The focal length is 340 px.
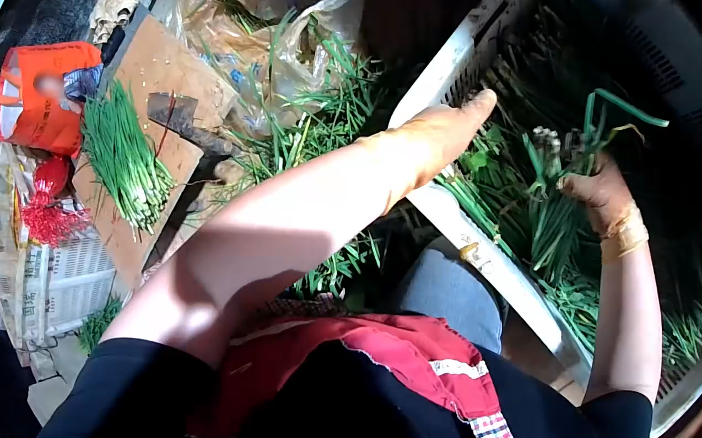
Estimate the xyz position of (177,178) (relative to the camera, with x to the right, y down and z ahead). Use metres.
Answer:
(-0.326, -0.071, 0.577)

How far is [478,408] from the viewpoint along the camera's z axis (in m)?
0.186

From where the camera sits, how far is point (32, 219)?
1.856 feet

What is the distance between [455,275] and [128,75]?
0.787m

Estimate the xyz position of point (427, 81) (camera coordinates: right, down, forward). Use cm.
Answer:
(8.5, -14.4, 33.4)

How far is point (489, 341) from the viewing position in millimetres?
363

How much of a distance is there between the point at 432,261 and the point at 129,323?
1.038 feet

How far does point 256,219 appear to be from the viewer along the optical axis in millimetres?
209

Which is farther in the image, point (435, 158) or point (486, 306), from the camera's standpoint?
point (486, 306)

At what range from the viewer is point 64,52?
55.1 centimetres

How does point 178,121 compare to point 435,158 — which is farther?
point 178,121

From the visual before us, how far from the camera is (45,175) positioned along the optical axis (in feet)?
2.047

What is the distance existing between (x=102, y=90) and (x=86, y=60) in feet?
0.330

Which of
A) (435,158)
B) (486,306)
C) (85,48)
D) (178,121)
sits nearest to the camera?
(435,158)

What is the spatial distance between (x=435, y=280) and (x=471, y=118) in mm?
183

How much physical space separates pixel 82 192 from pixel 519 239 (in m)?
1.038

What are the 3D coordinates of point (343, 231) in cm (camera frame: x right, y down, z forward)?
(-0.6, 0.9, 25.1)

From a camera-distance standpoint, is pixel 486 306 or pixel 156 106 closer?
pixel 486 306

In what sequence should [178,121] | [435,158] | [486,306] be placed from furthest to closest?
[178,121], [486,306], [435,158]

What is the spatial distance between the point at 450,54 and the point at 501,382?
0.315 meters

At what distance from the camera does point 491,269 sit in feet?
1.115

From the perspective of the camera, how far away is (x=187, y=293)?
7.22 inches

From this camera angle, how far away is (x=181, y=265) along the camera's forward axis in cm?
19.3
